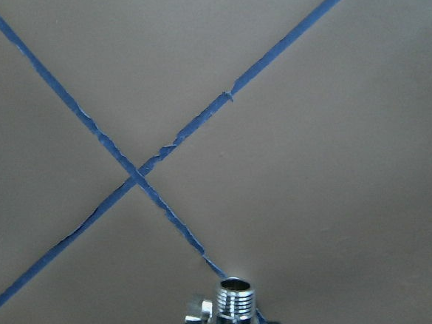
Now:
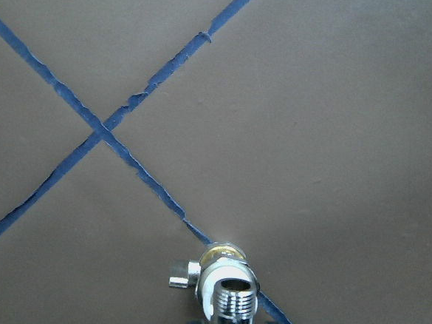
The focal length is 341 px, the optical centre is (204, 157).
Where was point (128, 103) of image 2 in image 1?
[159, 153]
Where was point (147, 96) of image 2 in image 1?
[175, 148]
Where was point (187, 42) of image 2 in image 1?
[212, 100]
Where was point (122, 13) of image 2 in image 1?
[157, 74]
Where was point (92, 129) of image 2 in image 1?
[129, 175]
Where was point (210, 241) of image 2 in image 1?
[225, 276]
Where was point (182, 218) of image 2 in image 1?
[202, 255]
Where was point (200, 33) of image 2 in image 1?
[223, 93]
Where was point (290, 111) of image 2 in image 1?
[302, 165]
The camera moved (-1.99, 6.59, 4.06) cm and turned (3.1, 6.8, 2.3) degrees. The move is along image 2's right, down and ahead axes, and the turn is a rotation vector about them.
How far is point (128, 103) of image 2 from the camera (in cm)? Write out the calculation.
Same point in image 1: (159, 153)
Lens distortion: small
With the camera's turn undone = (159, 153) rotated by (-3.1, -6.8, -2.3) degrees = (117, 174)
Disparity in y = 174 - 103 = 71 px
Pixels from centre = 174 - 157 = 17 px
Depth = (focal length · move down - pixels from centre · move ahead) / disparity = (341 · 6.59 - 17 · 4.06) / 71 = (2247.19 - 69.02) / 71 = 2178.17 / 71 = 30.7 cm
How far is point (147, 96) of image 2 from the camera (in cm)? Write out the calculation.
Same point in image 1: (175, 148)
Lens distortion: small
With the camera's turn undone = (175, 148) rotated by (-3.1, -6.8, -2.3) degrees = (134, 168)
Disparity in y = 168 - 96 = 72 px
Pixels from centre = 168 - 157 = 11 px
Depth = (focal length · move down - pixels from centre · move ahead) / disparity = (341 · 6.59 - 11 · 4.06) / 72 = (2247.19 - 44.66) / 72 = 2202.53 / 72 = 30.6 cm
